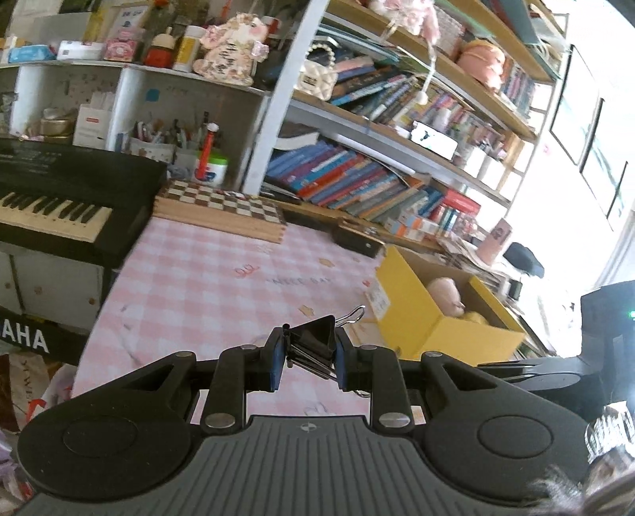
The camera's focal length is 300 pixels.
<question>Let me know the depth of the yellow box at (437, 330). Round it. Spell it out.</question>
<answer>Thirty-seven centimetres</answer>
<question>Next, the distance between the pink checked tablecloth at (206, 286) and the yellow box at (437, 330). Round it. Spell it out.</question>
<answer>Thirty-four centimetres</answer>
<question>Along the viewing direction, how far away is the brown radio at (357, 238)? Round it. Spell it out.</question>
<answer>Seventy-five centimetres</answer>
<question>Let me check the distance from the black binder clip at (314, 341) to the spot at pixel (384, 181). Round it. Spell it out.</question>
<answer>Eighty-four centimetres</answer>
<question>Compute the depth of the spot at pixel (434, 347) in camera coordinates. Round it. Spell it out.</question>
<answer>Thirty-eight centimetres</answer>
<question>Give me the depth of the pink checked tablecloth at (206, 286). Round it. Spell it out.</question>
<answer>Forty-three centimetres</answer>
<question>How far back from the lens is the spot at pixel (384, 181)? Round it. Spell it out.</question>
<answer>Eighty-eight centimetres</answer>
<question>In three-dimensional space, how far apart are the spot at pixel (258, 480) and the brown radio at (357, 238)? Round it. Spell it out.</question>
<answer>Seventy-three centimetres</answer>
